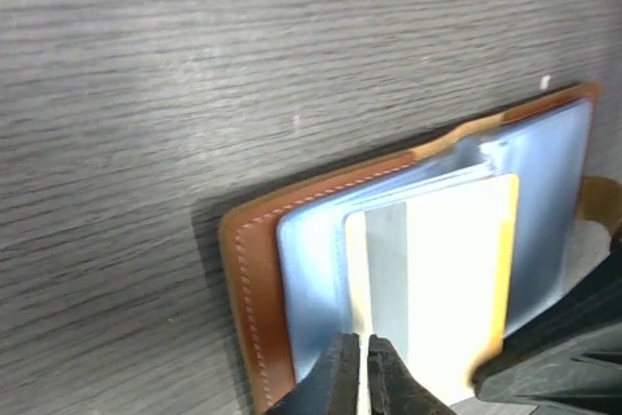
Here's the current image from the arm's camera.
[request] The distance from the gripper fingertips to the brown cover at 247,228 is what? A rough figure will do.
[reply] 2 in
